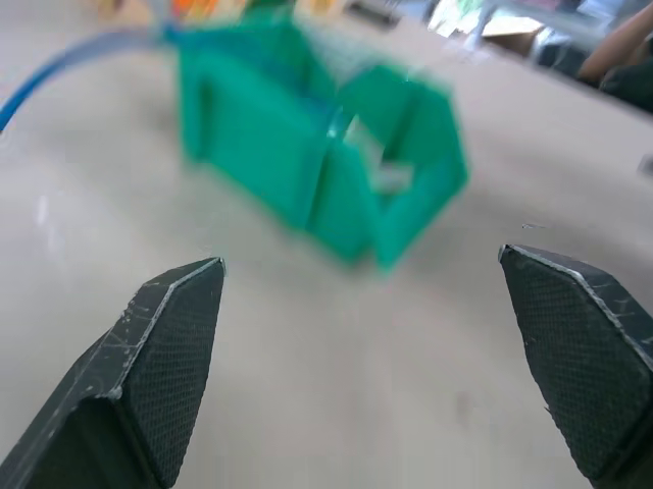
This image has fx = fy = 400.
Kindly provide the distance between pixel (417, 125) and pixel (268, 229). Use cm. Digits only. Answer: 13.4
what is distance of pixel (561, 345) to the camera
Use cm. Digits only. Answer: 7.6
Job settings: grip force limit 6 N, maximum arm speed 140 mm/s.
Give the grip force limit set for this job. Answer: 6 N
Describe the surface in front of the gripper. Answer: It is a smooth, light grey or off-white surface with a slight sheen and a few marks.
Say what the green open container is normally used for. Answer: Storing or sorting small items
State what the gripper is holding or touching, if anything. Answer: The gripper is open and isn't holding or touching anything.
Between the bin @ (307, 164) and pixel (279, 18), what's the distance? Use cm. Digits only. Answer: 13.3
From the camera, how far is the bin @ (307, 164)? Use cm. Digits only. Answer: 20.9
